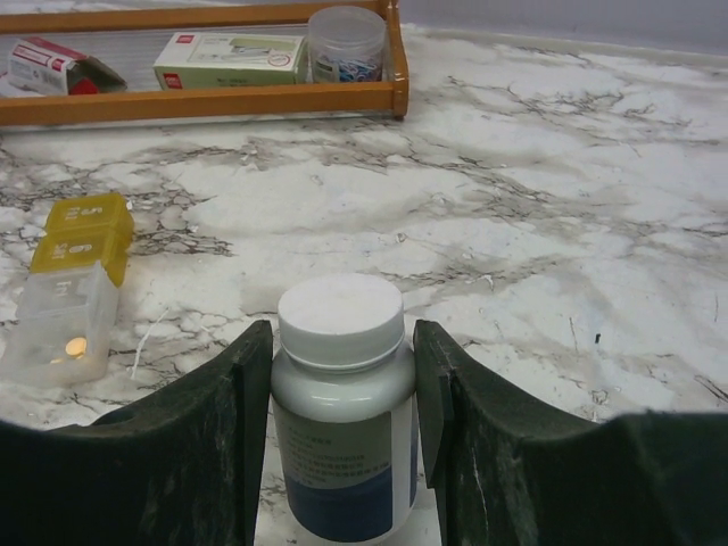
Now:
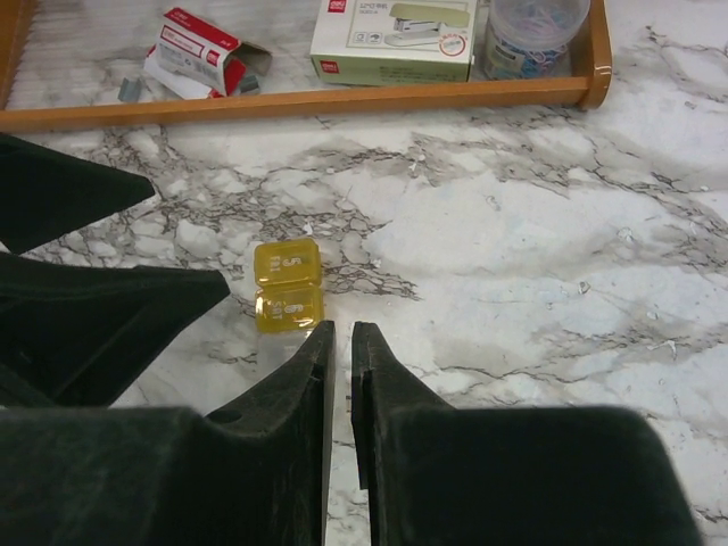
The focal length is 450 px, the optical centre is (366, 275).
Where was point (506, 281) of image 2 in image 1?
[325, 236]
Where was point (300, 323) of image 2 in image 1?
[85, 262]
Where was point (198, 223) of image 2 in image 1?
[7, 205]
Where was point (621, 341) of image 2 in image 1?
[439, 278]
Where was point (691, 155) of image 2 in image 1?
[490, 145]
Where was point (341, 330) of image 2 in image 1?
[141, 286]
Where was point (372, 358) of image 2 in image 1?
on the gripper
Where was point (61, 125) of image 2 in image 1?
out of view
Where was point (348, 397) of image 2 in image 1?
[132, 351]
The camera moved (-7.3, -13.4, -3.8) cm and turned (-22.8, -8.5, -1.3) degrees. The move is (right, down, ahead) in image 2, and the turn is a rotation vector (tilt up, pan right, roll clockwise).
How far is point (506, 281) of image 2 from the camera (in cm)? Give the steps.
Match in image 1: (325, 236)
Lens distortion: small
With the camera's turn undone = (325, 236) rotated by (22.8, 8.5, 1.3) degrees = (395, 38)
Shift in y = 38 − 281 = -243 px
Pixels from centre = 38 − 275 = -237 px
Depth = (focal length × move down − pixels from centre × move ahead) / shift = (450 × (-13.4) − (-237) × (-3.8)) / (-243) = (-6030 − 900.6) / (-243) = -6930.6 / (-243) = 28.5 cm
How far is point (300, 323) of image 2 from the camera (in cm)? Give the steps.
Match in image 1: (85, 262)
Lens distortion: small
With the camera's turn undone = (85, 262) rotated by (22.8, 8.5, 1.3) degrees = (152, 73)
Shift in y = 73 − 323 = -250 px
Pixels from centre = 73 − 275 = -202 px
Depth = (focal length × move down − pixels from centre × move ahead) / shift = (450 × (-13.4) − (-202) × (-3.8)) / (-250) = (-6030 − 767.6) / (-250) = -6797.6 / (-250) = 27.2 cm
